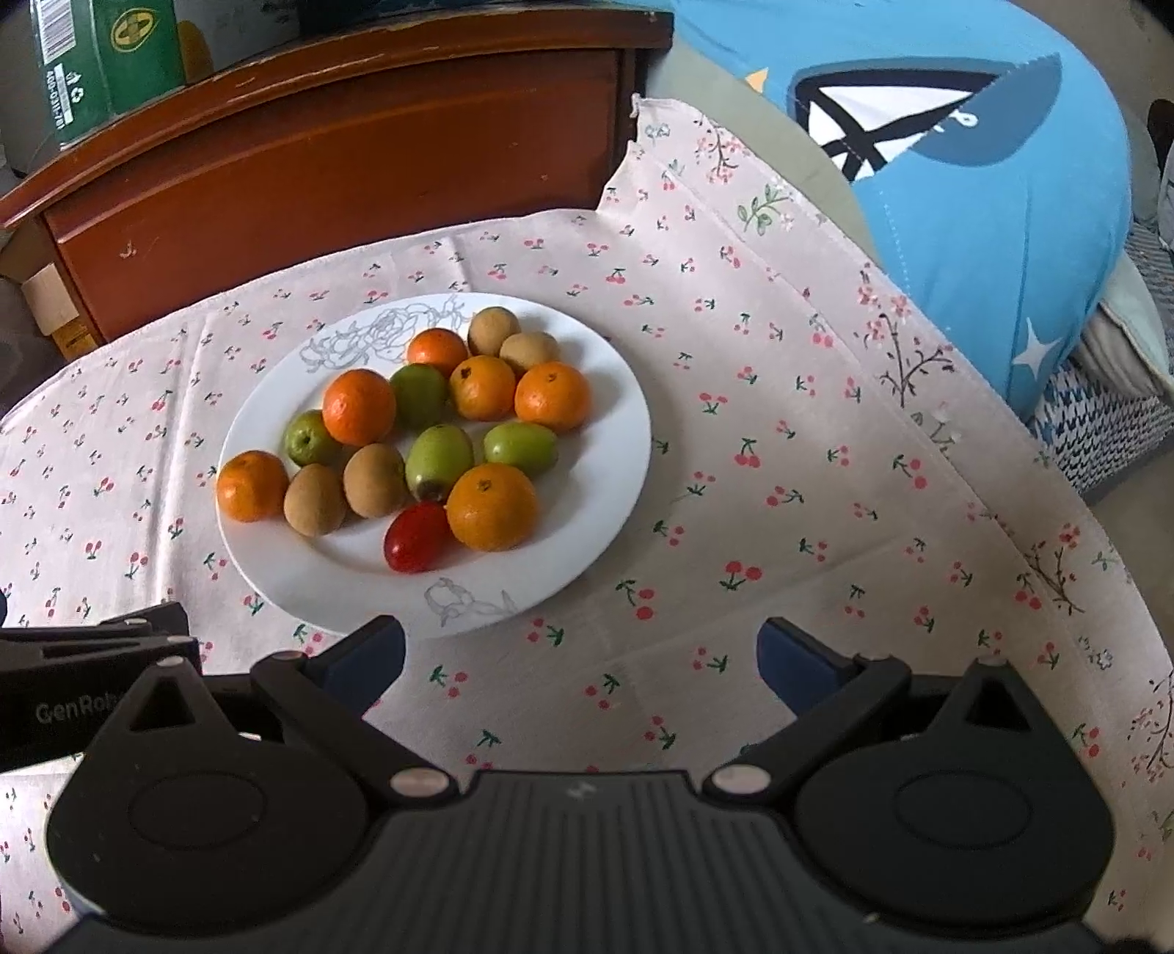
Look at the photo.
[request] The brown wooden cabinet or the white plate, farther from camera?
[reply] The brown wooden cabinet
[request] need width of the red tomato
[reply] 2.7 cm
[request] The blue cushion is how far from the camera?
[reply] 13.2 cm
